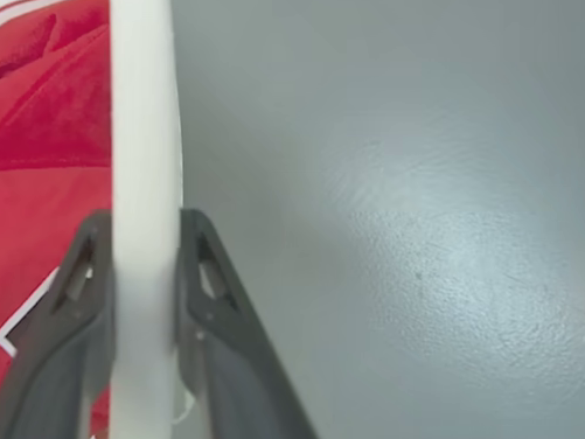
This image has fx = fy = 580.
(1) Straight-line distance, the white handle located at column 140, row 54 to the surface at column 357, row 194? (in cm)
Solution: ~15.2 cm.
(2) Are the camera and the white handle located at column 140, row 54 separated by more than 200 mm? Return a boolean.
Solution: False
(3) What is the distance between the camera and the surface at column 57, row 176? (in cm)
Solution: ~18.3 cm.
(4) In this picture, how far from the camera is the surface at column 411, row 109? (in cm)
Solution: ~23.3 cm.
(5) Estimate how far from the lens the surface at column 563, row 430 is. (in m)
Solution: ~0.236 m.
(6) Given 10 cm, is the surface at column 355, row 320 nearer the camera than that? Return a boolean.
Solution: False
